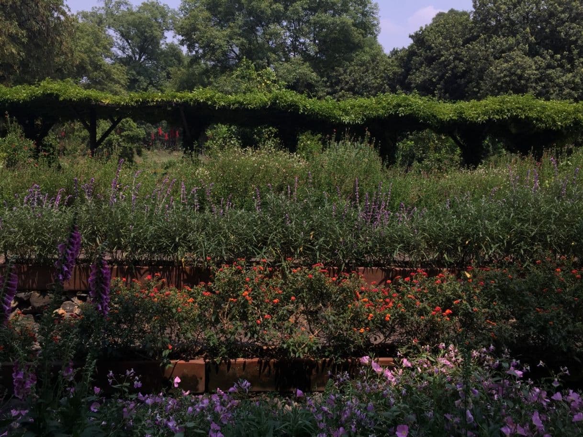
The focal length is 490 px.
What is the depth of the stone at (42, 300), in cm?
428.5
